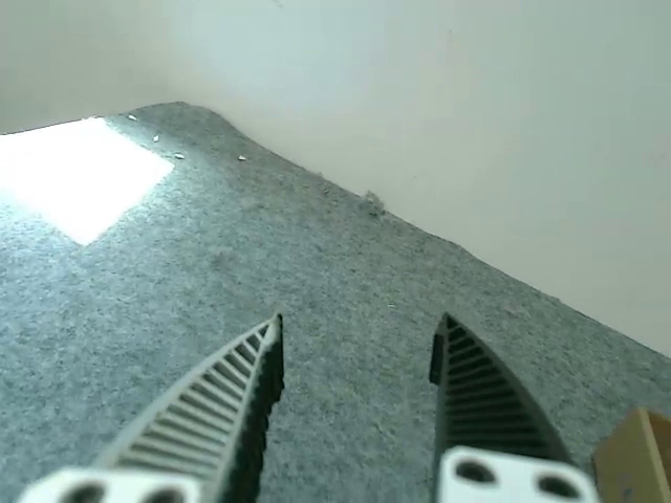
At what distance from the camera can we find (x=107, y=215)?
0.365 m

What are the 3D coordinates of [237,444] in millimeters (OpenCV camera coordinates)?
(-17, 34, 85)

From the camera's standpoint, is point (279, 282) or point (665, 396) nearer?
point (279, 282)

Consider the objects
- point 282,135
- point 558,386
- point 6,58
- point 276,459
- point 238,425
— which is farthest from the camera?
point 6,58

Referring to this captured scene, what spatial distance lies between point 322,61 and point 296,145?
10.1cm

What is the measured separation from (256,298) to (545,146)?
12.14 inches

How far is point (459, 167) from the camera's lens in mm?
495

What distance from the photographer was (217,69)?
578mm

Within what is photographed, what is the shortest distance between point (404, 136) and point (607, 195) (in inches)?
8.04

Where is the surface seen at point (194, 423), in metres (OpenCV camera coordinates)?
(-0.026, 0.032, 0.089)

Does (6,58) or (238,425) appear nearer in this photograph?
(238,425)

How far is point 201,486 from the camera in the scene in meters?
0.073

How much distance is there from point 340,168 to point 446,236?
0.478 feet

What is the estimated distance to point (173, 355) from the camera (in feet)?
0.924

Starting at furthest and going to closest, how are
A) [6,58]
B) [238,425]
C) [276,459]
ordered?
[6,58]
[276,459]
[238,425]

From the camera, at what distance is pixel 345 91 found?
515 mm

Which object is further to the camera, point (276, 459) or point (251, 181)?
point (251, 181)

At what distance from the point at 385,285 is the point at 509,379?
0.312 meters

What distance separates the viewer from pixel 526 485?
70 mm

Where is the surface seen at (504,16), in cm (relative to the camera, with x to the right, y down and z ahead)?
(15.0, -21.0, 41.9)

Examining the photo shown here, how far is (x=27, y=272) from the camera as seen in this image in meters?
0.295

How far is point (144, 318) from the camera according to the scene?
0.973 ft

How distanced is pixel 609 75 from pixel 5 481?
49.4 cm
